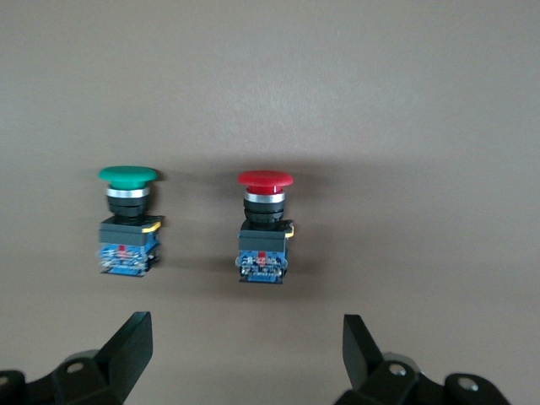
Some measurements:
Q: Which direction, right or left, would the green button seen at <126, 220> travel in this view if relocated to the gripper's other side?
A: right
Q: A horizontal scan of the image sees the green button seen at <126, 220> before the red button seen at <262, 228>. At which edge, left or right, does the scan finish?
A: right
